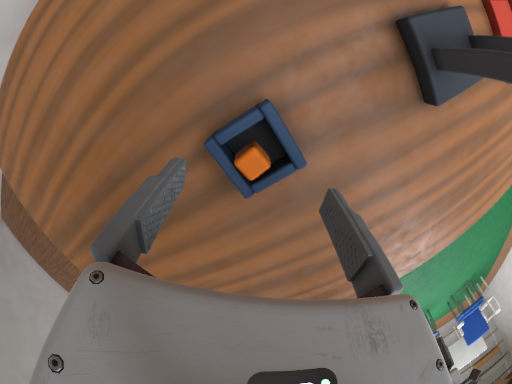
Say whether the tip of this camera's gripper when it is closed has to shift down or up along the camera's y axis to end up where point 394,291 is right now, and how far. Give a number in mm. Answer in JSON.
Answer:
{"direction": "down", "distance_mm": 47}

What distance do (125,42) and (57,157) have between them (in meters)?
0.205

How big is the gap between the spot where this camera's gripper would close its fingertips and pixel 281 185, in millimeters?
92

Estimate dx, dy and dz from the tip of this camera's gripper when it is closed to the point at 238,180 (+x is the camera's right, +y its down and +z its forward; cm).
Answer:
(-1.8, -0.7, 5.0)

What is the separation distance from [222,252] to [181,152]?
0.511 ft

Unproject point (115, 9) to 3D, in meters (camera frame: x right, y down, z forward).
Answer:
(-0.155, -0.201, 0.121)

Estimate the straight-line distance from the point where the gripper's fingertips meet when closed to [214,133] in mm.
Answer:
80

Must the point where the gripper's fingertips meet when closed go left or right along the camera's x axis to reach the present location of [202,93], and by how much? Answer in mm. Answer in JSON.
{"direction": "left", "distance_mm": 54}

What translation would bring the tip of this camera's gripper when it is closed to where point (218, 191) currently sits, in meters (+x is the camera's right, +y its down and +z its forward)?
(-0.045, 0.003, 0.091)

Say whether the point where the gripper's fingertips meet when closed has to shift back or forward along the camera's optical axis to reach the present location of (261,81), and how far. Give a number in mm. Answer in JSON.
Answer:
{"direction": "forward", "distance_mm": 31}

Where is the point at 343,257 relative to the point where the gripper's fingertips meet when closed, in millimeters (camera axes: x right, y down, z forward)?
(50, 42, -39)

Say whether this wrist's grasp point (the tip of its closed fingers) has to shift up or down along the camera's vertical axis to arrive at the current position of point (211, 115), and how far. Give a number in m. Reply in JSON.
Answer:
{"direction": "up", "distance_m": 0.074}

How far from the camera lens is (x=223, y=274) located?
31.5 cm

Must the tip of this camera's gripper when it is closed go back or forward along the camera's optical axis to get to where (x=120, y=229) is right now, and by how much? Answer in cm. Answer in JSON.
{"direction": "back", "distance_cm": 8.1}

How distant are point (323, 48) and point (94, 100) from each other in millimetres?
261

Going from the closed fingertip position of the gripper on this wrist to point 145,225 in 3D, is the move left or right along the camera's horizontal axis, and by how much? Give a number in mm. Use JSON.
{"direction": "left", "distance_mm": 49}

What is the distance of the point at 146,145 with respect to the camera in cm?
20.6

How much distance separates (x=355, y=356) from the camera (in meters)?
0.033

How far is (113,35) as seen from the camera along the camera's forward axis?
0.451 feet

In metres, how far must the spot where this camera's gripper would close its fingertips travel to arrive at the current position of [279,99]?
0.098
